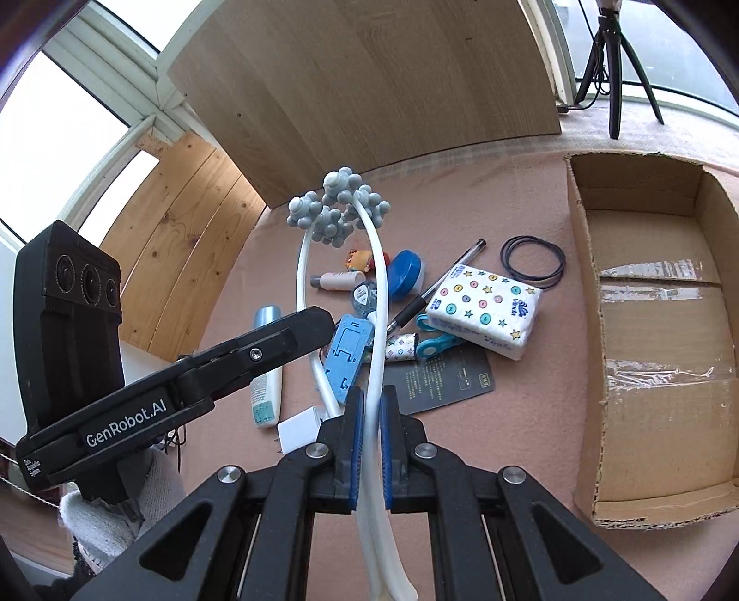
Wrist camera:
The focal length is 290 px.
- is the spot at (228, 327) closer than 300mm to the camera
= No
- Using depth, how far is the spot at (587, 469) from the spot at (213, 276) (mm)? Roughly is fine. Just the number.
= 591
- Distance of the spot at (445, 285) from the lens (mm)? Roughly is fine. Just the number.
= 205
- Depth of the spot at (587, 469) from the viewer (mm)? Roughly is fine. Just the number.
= 107
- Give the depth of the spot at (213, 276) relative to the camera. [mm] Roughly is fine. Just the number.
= 485
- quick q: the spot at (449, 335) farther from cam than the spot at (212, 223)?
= No
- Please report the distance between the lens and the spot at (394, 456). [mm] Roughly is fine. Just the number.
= 75
